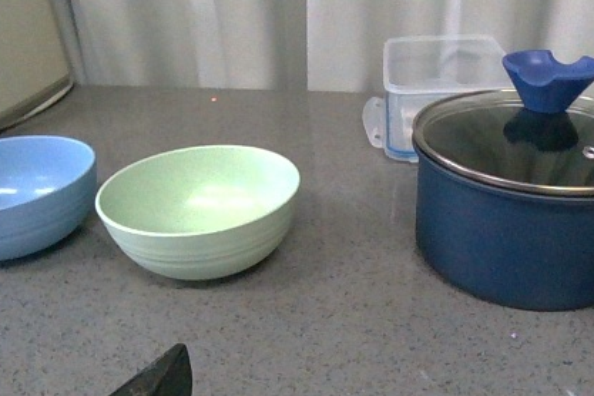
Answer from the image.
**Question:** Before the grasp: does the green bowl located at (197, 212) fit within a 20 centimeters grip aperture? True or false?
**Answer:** True.

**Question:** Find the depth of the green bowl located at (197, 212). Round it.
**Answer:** 43 centimeters.

